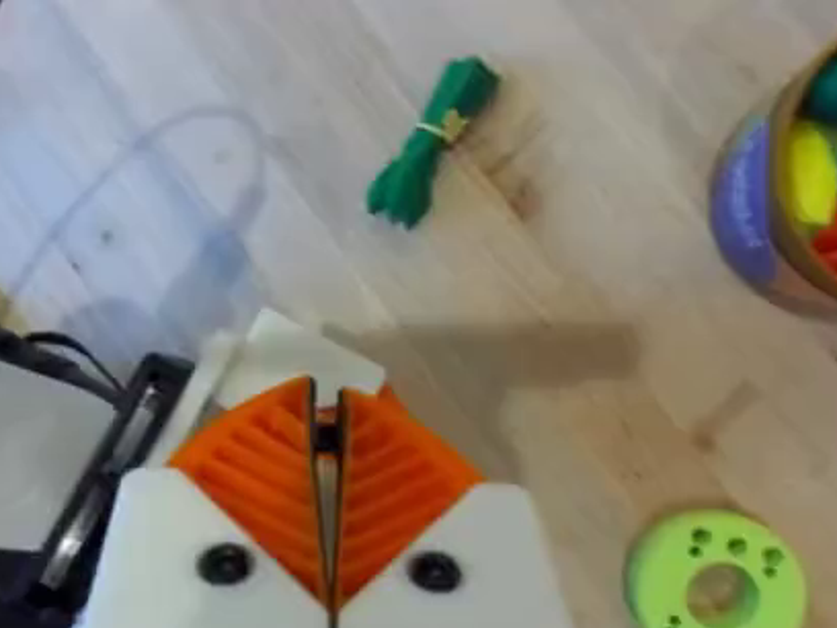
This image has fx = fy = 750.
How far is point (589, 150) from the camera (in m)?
0.424
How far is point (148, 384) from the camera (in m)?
0.266
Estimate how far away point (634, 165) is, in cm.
42.1
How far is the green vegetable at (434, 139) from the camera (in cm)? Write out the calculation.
True span ≈ 9.7 cm
Edges: (386, 217), (483, 62)
Span in the image = √((483 − 386)² + (217 − 62)²) = 183 px
Depth = focal length × true span ÷ span in the image = 750 × 9.7 ÷ 183 = 39.8 cm
